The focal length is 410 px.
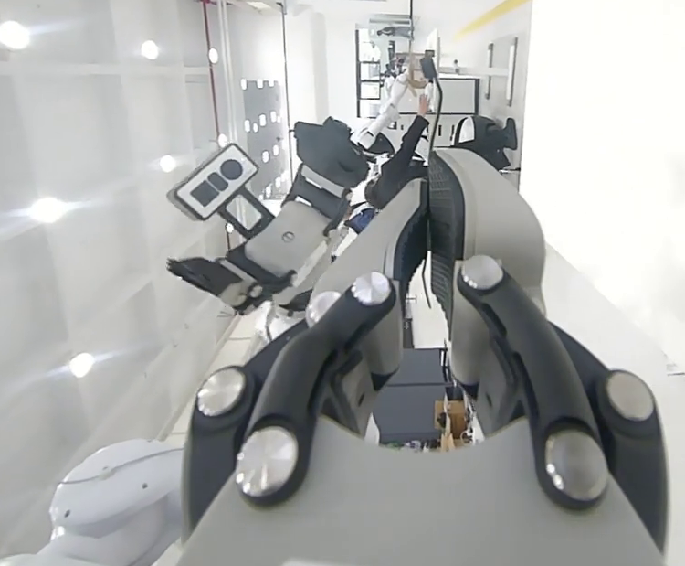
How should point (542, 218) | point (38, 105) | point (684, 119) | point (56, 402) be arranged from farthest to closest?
point (56, 402) > point (38, 105) > point (542, 218) > point (684, 119)

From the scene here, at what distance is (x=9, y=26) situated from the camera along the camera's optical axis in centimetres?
424.7

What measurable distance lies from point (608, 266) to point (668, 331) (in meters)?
0.105

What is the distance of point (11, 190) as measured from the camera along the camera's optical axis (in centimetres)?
449.0

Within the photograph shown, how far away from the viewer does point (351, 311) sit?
0.281ft

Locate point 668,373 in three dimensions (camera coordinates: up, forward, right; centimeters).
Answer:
(-30.5, 127.8, 107.7)

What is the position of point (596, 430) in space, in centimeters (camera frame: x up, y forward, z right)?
(-2.2, 6.2, 3.9)

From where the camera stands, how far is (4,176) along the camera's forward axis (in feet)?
14.443

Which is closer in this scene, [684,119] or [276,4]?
[684,119]

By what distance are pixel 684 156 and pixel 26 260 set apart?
544.2 centimetres

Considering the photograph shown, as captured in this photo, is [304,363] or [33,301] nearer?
[304,363]

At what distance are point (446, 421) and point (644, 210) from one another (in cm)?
421.9

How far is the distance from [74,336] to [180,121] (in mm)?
3105

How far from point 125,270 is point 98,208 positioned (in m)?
0.836

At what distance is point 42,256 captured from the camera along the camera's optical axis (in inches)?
188.81

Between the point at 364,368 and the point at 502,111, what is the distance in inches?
128.56

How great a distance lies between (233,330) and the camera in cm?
751.3

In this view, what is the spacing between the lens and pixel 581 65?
416mm

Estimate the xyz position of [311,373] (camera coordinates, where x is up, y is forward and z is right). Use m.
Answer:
(-0.014, 0.077, -0.004)

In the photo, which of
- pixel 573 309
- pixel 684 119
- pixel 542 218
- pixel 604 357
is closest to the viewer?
pixel 684 119

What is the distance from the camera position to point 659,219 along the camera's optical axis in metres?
0.314

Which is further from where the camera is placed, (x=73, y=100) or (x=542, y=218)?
(x=73, y=100)

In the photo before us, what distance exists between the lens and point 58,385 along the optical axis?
16.838 ft
